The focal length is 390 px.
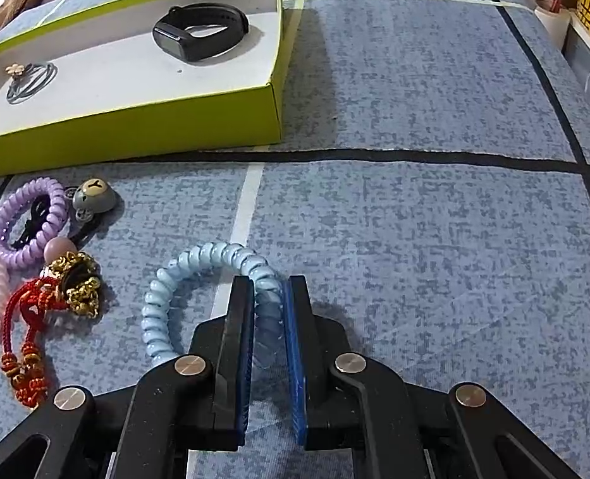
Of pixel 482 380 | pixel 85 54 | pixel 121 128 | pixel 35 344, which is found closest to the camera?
pixel 482 380

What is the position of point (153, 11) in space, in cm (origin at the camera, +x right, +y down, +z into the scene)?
(-10.6, -17.1, 24.3)

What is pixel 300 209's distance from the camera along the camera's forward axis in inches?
6.08

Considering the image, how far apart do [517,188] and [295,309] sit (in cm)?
11.0

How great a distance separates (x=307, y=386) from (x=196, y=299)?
73 mm

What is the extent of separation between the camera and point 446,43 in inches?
8.02

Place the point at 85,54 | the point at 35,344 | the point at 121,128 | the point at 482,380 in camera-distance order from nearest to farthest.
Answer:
1. the point at 482,380
2. the point at 35,344
3. the point at 121,128
4. the point at 85,54

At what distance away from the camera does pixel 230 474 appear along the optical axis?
105 millimetres

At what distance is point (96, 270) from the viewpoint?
14.9cm

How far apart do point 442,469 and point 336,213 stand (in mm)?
104

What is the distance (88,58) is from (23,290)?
0.669 feet

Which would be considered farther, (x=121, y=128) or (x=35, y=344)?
(x=121, y=128)

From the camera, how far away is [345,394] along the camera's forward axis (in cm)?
7.8

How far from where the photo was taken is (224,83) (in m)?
0.20

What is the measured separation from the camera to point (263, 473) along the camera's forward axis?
0.10 m

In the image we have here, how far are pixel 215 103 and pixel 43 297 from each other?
10.5cm

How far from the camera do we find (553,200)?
140mm

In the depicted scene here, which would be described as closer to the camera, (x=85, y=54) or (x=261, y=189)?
(x=261, y=189)

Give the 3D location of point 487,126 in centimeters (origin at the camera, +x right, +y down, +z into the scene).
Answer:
(9.3, -5.1, 16.5)

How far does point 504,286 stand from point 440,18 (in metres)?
0.19

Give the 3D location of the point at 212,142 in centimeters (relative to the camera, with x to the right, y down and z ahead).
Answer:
(-3.8, -4.4, 17.1)

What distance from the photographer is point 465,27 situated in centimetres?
21.2

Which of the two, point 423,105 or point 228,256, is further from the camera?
point 423,105
